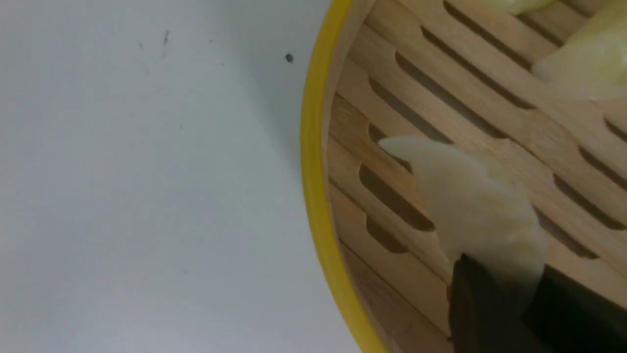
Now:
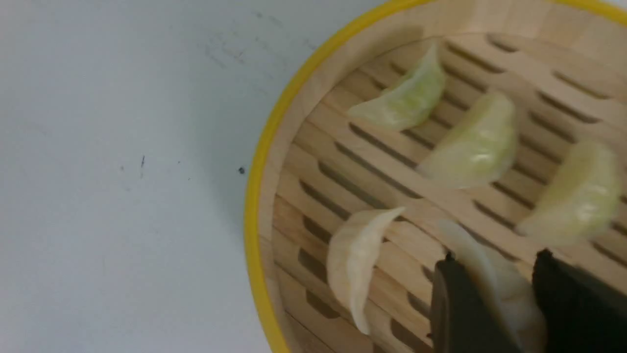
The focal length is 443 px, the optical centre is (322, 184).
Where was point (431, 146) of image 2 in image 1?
[557, 40]
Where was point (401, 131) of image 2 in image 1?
[517, 15]
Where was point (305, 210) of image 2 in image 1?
[372, 115]
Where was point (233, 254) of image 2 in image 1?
[274, 163]
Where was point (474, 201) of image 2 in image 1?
[605, 117]
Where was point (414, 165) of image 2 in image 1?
[530, 65]
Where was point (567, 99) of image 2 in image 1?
out of view
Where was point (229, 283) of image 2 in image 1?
[268, 197]
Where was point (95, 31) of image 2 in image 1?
out of view
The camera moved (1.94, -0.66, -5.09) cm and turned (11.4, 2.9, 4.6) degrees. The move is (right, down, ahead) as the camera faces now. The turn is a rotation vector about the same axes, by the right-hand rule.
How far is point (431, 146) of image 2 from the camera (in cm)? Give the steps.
Same point in image 1: (557, 40)
Lens distortion: small
With the camera's turn undone = (557, 40) rotated by (-11.4, -2.9, -4.6) degrees = (511, 119)
Parallax in x = 511 - 431 = 80 px
Pixels from centre = 511 - 322 = 189 px
Depth = (focal length × move right - pixels from centre × move ahead) / parallax = (443 × 1.94 - 189 × (-5.09)) / 80 = (859.42 - (-962.01)) / 80 = 1821.43 / 80 = 22.8 cm
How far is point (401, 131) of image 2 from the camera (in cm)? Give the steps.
Same point in image 1: (517, 15)
Lens distortion: small
With the camera's turn undone = (517, 15) rotated by (-11.4, -2.9, -4.6) degrees = (471, 99)
Parallax in x = 471 - 401 = 70 px
Pixels from centre = 471 - 322 = 149 px
Depth = (focal length × move right - pixels from centre × move ahead) / parallax = (443 × 1.94 - 149 × (-5.09)) / 70 = (859.42 - (-758.41)) / 70 = 1617.83 / 70 = 23.1 cm
